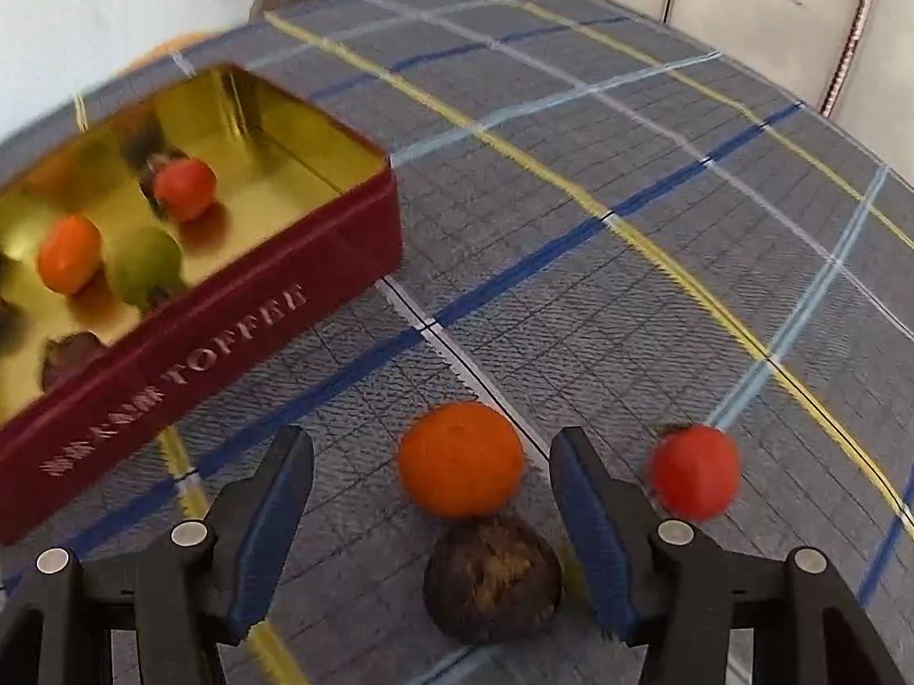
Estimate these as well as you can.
With scissors working down from the picture's top, which of the green fruit seen at (145,261) or the orange seen at (462,453) do they reach first? Answer: the green fruit
If the green fruit seen at (145,261) rolls and bumps the orange seen at (462,453), does the orange seen at (462,453) get pushed left or right as the camera sees it? Answer: right
A box must be placed so both the green fruit seen at (145,261) and the orange seen at (462,453) are to its left in the image. Which one should it sit just beside, the green fruit seen at (145,261) or the orange seen at (462,453)? Answer: the orange
